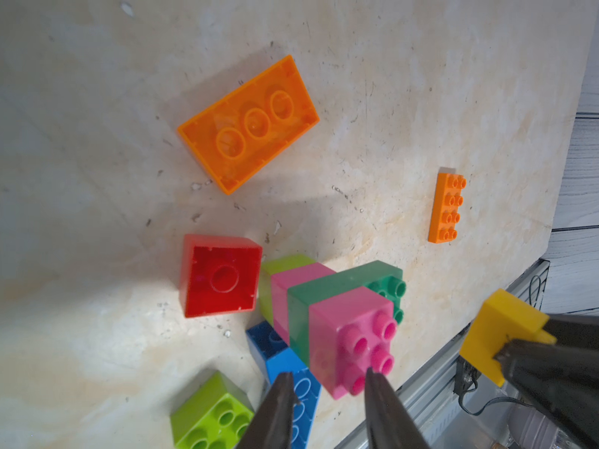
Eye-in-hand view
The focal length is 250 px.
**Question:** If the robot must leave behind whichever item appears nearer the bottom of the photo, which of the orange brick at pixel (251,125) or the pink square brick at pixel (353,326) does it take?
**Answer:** the orange brick

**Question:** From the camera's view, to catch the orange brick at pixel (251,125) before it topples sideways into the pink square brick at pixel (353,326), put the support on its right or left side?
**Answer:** right

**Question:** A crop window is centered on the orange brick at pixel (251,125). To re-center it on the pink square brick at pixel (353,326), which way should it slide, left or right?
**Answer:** right

